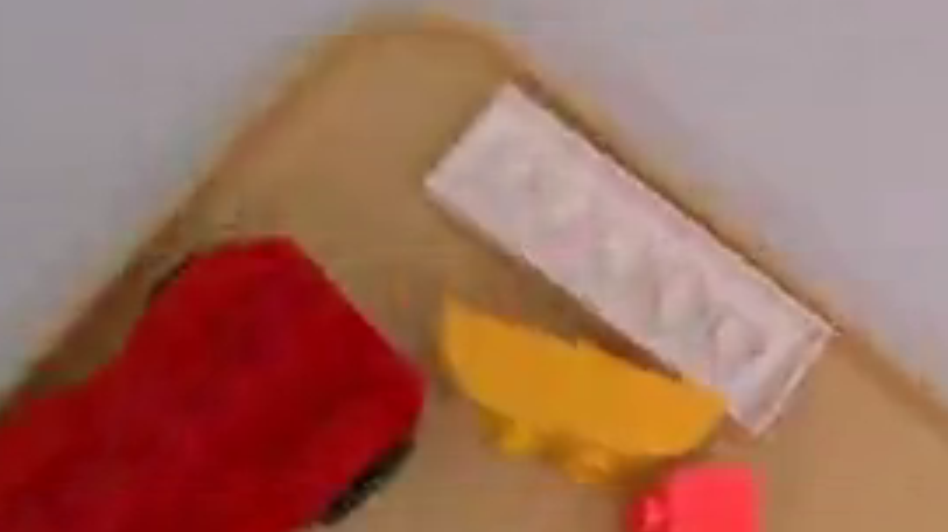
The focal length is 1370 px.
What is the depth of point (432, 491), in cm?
31.7
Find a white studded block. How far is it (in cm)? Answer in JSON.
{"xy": [526, 180], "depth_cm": 32.0}
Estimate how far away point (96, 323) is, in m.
0.308
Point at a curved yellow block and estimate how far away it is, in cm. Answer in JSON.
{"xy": [557, 397], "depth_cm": 29.5}
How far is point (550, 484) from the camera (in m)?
0.322
